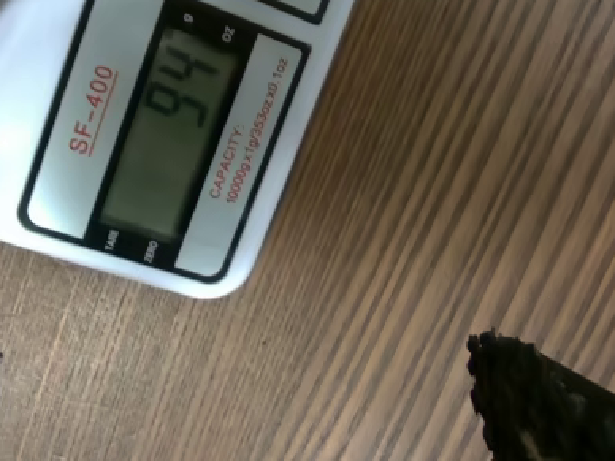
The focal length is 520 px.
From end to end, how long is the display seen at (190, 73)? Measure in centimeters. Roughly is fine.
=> 5 cm
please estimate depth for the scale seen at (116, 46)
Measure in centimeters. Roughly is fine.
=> 12 cm
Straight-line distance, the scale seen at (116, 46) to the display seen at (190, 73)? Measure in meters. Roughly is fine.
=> 0.02 m
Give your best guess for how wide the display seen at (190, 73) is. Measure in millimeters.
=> 20 mm
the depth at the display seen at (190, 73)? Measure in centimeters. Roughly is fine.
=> 13 cm
